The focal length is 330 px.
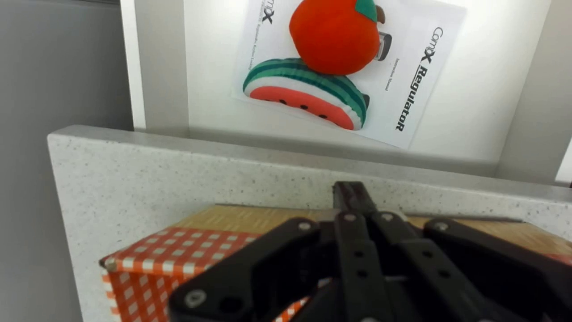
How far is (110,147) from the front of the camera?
0.253m

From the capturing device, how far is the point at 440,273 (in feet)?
0.294

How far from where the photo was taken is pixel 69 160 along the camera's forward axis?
0.868ft

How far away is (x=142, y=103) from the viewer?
0.318 m

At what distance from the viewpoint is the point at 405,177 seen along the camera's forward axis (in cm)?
23.5

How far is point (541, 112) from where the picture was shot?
30.5cm

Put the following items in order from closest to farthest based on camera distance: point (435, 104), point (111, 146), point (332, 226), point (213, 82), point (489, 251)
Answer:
point (489, 251) < point (332, 226) < point (111, 146) < point (435, 104) < point (213, 82)

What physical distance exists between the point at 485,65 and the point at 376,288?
1.119 feet

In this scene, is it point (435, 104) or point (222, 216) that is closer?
point (222, 216)

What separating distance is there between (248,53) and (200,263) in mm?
271

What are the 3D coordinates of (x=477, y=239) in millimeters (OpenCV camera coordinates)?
(65, 26, 112)

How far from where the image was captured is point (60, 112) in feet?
1.193

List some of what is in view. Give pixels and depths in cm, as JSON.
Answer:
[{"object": "watermelon", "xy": [305, 91], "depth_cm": 31.5}, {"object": "countertop", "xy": [134, 172], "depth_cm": 25.9}, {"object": "flat printed manual", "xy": [408, 75], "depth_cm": 35.2}]

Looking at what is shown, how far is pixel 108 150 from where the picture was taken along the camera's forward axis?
255 mm

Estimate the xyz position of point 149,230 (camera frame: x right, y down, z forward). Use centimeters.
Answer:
(-11.7, 5.8, 28.0)

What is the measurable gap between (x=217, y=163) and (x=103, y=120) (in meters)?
0.273

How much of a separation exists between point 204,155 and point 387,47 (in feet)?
0.746

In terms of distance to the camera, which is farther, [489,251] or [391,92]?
[391,92]
